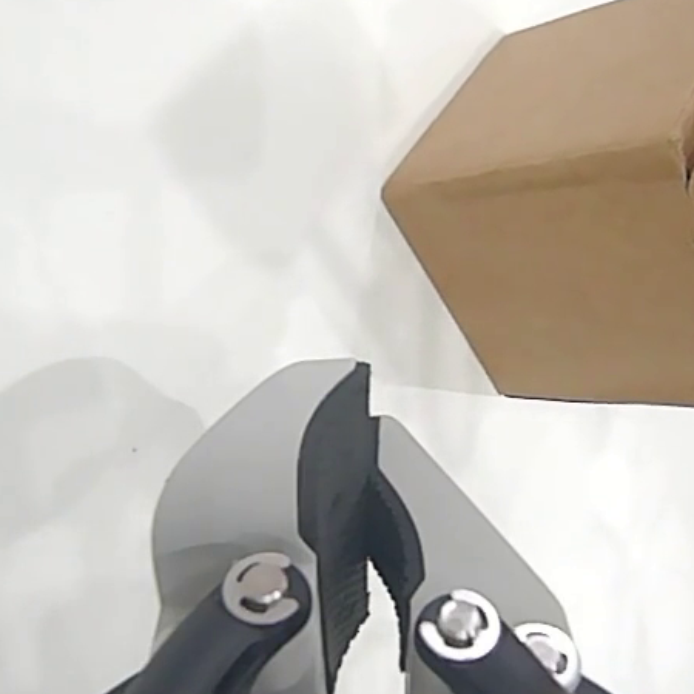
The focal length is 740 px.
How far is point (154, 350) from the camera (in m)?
0.150
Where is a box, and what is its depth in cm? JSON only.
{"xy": [588, 202], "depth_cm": 16.1}
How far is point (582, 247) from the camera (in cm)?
17.1
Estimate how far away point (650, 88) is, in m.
0.155
